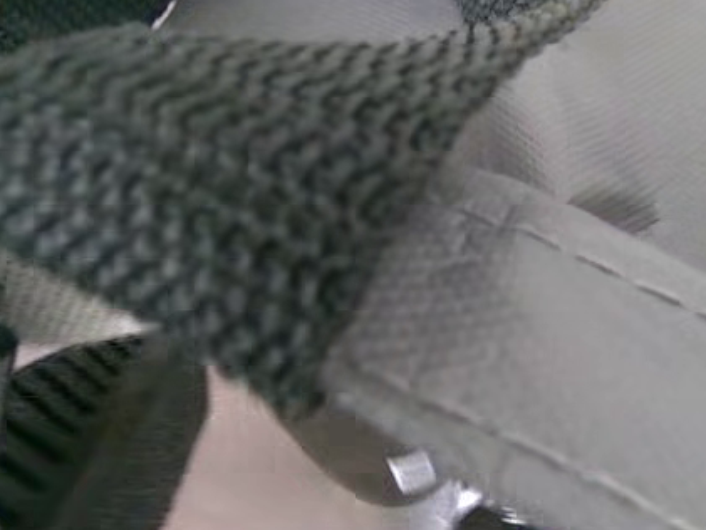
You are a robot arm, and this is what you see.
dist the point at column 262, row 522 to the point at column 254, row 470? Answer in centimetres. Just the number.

2.0

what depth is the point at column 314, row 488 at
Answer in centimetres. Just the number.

24.0

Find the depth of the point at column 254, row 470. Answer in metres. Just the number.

0.242

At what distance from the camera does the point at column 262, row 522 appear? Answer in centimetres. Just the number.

23.0

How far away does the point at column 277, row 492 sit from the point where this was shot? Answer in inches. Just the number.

9.4

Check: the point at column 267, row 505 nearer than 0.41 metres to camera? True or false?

true

